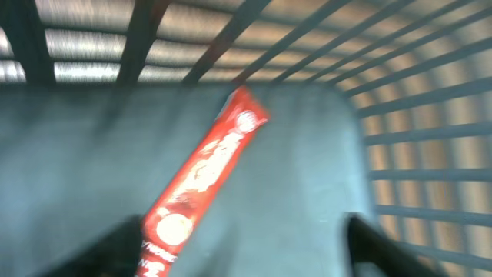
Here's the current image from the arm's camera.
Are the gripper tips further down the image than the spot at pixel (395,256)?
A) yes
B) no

B

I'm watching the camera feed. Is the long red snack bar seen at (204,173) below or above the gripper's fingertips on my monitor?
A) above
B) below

A

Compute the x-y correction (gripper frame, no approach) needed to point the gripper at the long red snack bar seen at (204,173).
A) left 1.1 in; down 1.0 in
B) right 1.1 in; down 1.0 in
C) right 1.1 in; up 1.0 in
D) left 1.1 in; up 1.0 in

A

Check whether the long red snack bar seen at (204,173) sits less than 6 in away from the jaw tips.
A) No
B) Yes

B

